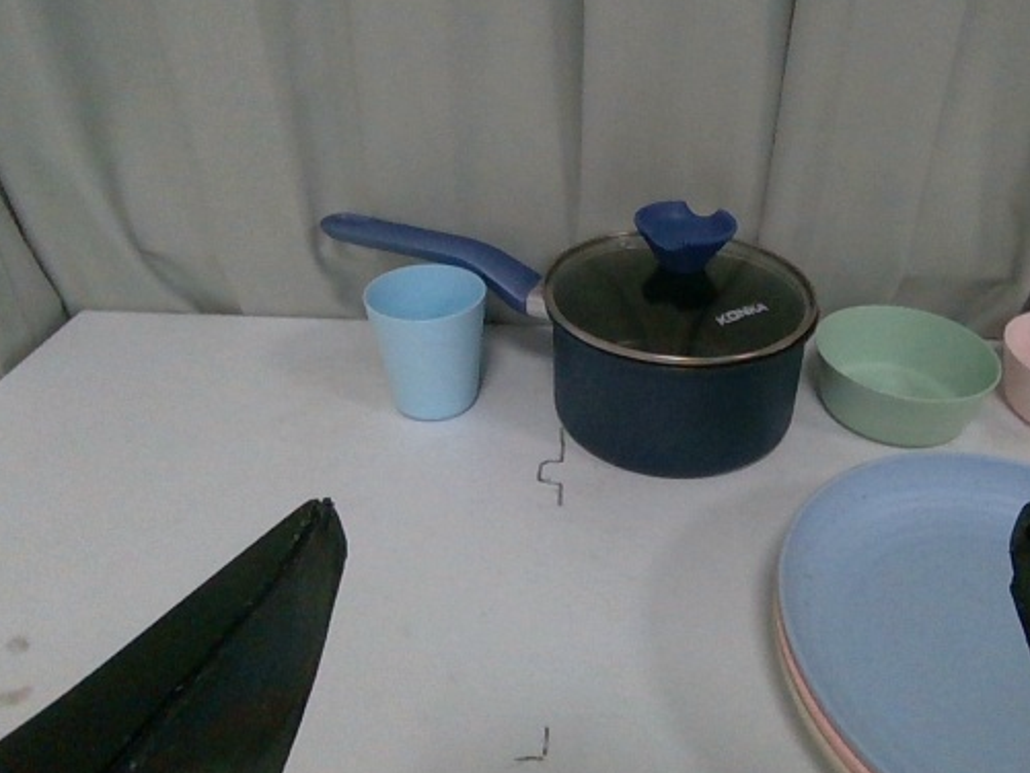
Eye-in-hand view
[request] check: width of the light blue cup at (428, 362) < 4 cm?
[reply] nope
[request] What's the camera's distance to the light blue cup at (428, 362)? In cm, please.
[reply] I'd say 50.8 cm.
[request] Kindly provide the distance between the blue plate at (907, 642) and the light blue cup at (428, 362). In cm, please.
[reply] Around 30.6 cm, point to point.
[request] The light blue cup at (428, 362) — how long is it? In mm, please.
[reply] That's around 101 mm.
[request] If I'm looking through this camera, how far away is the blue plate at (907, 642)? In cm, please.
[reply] Roughly 38.3 cm from the viewpoint.
